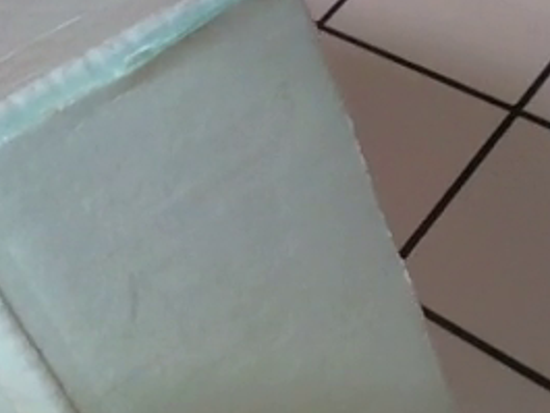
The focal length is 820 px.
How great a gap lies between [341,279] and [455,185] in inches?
10.05

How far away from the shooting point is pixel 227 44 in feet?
0.264

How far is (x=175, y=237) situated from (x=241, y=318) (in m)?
0.012

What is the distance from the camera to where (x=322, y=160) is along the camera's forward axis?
0.089 m

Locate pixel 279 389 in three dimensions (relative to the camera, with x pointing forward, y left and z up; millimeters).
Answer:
(90, 0, -20)

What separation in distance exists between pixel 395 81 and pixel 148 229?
12.07 inches

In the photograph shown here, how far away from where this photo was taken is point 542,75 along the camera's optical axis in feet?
1.206

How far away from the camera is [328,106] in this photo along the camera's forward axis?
88 mm

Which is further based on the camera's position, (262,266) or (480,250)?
(480,250)

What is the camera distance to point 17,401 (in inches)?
3.06

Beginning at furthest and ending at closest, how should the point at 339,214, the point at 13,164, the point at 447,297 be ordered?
the point at 447,297
the point at 339,214
the point at 13,164

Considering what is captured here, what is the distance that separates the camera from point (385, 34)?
390 millimetres

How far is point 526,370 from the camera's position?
0.962ft

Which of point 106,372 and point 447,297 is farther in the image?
point 447,297

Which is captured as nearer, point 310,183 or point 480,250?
point 310,183

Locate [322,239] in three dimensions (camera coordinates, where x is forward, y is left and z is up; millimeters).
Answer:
(91, -5, -4)

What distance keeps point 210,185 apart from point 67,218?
15 millimetres

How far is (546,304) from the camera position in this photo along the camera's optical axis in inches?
12.08

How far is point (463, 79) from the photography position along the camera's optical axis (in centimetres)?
37.0

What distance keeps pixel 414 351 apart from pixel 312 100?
3.4 cm

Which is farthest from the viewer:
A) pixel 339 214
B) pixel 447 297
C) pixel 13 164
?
pixel 447 297

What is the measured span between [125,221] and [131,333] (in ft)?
0.037

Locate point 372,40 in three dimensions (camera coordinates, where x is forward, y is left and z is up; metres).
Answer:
(0.388, -0.044, 0.076)
